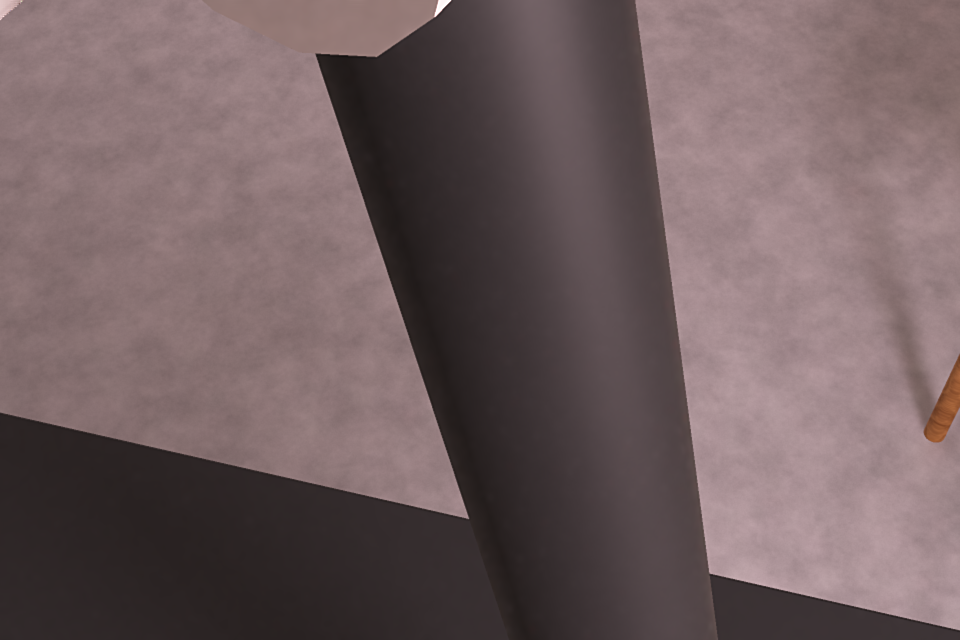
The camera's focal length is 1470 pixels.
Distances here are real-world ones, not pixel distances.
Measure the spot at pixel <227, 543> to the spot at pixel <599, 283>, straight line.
Looks like 57.3 cm.
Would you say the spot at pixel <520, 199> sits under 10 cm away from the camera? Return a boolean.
False
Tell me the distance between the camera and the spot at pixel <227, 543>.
It's 81.9 cm away.
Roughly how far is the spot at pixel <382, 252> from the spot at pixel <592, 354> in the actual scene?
Best guess: 4.8 cm.
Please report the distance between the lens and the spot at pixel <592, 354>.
About 29.9 cm from the camera.
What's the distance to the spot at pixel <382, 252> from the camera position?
About 29.6 cm from the camera.
